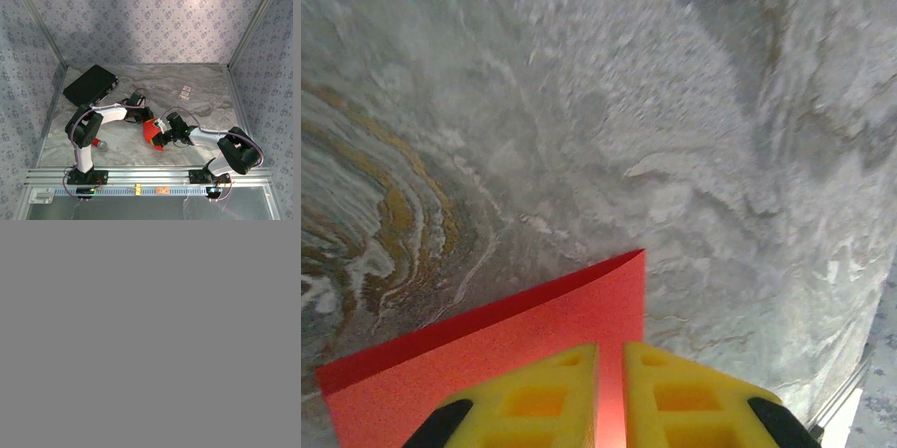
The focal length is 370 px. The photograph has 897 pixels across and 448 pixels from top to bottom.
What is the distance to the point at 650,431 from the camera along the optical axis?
0.054 metres

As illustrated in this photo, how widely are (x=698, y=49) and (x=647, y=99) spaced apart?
0.029 metres

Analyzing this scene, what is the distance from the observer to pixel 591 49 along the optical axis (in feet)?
0.324

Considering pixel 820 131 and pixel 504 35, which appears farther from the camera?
pixel 820 131

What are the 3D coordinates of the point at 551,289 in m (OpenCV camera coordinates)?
(-0.016, 0.020, 0.111)

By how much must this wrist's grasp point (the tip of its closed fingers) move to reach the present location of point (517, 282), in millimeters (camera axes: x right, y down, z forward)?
(-26, -19, 11)

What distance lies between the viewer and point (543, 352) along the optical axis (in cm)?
11.4

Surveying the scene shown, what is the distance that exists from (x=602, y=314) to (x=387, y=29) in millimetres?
99

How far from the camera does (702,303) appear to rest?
0.175m

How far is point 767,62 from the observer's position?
15.5 centimetres

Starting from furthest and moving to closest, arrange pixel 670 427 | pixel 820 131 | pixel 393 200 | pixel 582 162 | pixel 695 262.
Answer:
pixel 820 131
pixel 695 262
pixel 582 162
pixel 393 200
pixel 670 427

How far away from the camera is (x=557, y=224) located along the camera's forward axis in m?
0.108

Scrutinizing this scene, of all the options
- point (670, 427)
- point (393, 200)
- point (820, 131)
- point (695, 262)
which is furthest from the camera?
point (820, 131)

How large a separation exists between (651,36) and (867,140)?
0.238 meters

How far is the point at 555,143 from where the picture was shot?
0.327 ft

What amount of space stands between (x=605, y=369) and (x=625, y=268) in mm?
42

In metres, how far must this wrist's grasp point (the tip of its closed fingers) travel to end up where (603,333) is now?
0.038

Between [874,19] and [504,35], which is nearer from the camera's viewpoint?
[504,35]

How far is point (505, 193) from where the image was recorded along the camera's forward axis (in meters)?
0.094

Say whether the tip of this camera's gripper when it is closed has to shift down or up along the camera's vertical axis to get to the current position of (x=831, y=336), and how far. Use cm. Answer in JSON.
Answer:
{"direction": "down", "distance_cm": 7.5}

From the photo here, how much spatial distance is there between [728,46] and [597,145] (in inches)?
2.76

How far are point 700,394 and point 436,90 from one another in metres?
0.082

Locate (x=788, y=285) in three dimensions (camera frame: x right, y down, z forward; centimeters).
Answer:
(12.4, 4.1, 24.4)

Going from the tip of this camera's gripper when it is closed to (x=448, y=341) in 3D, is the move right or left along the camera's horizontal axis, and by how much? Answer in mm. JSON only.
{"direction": "left", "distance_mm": 41}

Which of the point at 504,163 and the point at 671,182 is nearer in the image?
the point at 504,163

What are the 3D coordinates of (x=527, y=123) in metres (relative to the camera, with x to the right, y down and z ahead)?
(-0.019, -0.026, 0.093)

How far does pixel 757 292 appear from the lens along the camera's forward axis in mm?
213
